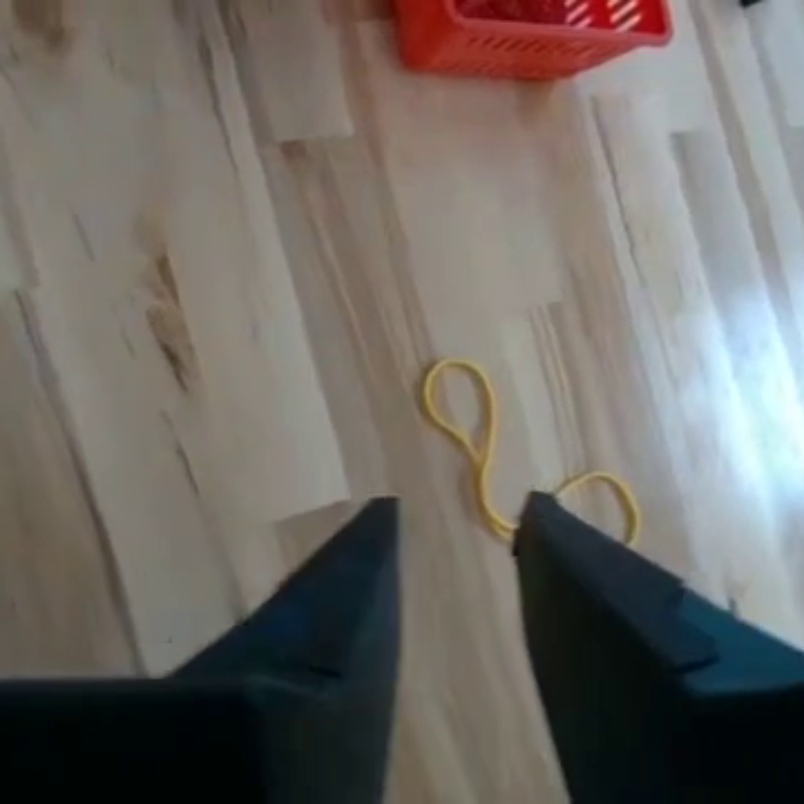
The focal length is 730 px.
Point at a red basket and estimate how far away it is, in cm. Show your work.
Pixel: (557, 36)
Endpoints: (400, 40), (666, 40)
Apparent size = 666 - 400 = 266 px
Physical size ~ 11.2 cm
Distance from the camera = focal length * physical size / apparent size = 730 * 11.2 / 266 = 30.7 cm
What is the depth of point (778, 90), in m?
0.42
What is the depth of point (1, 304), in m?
0.24
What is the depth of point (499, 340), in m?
0.32
